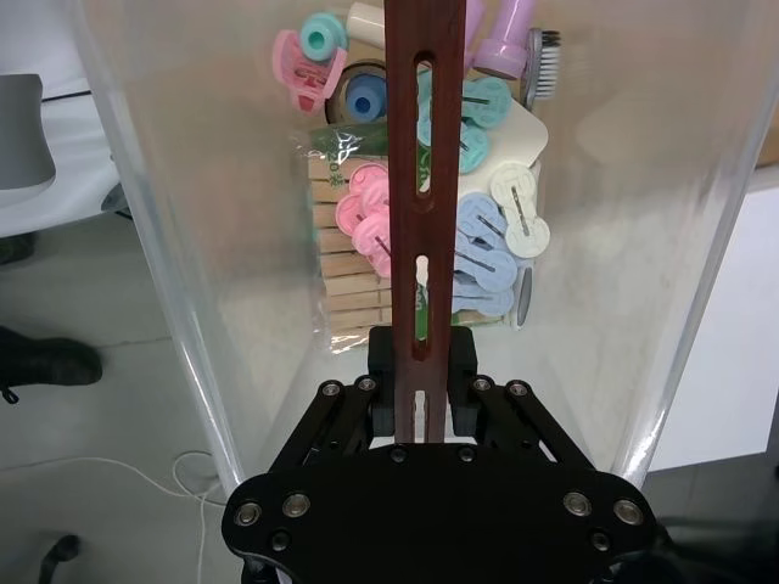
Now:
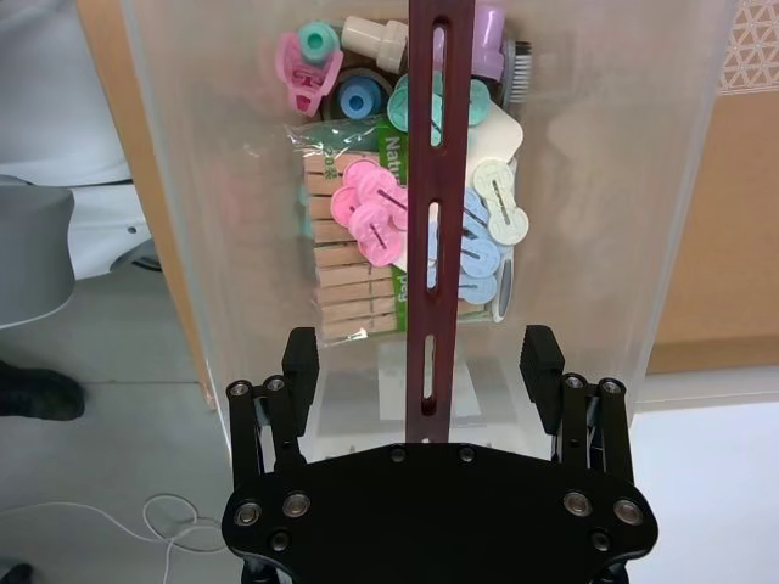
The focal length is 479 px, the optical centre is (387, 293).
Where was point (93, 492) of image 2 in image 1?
[122, 456]
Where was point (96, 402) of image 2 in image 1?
[114, 364]
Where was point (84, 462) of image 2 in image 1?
[110, 427]
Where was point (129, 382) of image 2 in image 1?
[141, 341]
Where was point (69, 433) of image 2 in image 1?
[92, 399]
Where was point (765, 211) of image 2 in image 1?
out of view
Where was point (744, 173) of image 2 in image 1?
out of view
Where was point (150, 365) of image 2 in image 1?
[158, 321]
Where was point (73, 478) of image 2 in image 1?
[102, 444]
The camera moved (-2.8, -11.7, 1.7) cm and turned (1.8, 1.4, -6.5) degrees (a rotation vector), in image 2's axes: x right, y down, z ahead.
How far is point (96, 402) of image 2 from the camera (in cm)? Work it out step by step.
In image 1: (114, 364)
Lens distortion: small
With the camera's turn undone = (114, 364) rotated by (-1.8, -1.4, 6.5) degrees = (90, 348)
Parallax in y = 348 - 402 = -54 px
Pixels from centre = 348 - 293 = 55 px
Depth = (focal length * move down - pixels from centre * move ahead) / parallax = (479 * (-11.7) - 55 * 1.7) / (-54) = (-5604.3 - 93.5) / (-54) = -5697.8 / (-54) = 105.5 cm
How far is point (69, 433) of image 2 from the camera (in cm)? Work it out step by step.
In image 1: (92, 399)
Lens distortion: small
With the camera's turn undone = (92, 399) rotated by (-1.8, -1.4, 6.5) degrees = (62, 381)
Parallax in y = 381 - 433 = -52 px
Pixels from centre = 381 - 293 = 88 px
Depth = (focal length * move down - pixels from centre * move ahead) / parallax = (479 * (-11.7) - 88 * 1.7) / (-52) = (-5604.3 - 149.6) / (-52) = -5753.9 / (-52) = 110.7 cm
